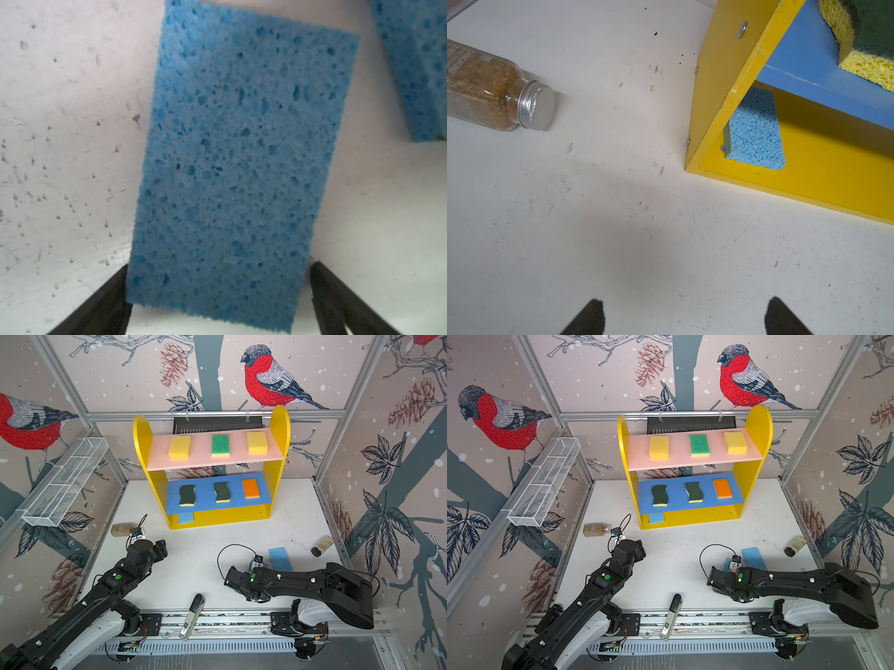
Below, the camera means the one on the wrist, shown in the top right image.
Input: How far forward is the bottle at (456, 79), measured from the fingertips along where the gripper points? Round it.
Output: 14 centimetres
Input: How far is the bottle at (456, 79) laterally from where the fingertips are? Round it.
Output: 18 centimetres to the left
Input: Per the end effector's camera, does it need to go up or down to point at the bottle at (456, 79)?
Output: Up
